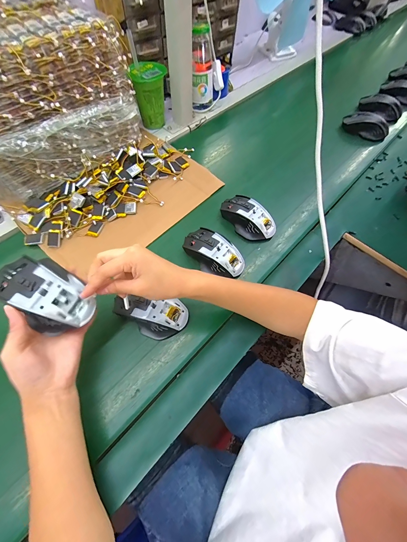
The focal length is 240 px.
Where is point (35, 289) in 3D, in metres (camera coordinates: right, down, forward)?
(-0.188, 0.021, 0.266)

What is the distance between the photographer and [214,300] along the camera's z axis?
1.030 feet

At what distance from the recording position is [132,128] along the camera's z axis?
54.0cm

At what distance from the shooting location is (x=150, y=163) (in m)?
0.54

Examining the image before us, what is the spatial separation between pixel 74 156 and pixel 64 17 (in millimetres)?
212

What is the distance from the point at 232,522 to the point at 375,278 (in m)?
0.50

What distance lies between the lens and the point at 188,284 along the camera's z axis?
0.949 feet

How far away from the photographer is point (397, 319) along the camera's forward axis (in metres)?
0.61

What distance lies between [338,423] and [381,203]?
0.47m

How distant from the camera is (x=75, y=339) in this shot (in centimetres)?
29.8

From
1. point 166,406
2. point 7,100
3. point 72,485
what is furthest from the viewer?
point 7,100

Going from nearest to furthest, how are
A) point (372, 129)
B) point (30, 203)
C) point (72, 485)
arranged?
1. point (72, 485)
2. point (30, 203)
3. point (372, 129)

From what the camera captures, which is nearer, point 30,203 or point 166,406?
point 166,406

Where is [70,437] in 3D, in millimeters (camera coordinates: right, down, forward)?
(-146, 182, 260)

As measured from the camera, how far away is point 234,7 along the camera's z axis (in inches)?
25.65

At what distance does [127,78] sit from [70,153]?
0.606 feet

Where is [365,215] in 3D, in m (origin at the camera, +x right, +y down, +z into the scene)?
(0.338, -0.116, 0.496)

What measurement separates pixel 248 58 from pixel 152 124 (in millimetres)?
537

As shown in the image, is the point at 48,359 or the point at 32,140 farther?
the point at 32,140

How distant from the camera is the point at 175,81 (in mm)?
549

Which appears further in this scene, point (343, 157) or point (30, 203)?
point (343, 157)

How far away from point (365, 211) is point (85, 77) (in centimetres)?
59.7

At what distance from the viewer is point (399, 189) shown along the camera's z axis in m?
0.55
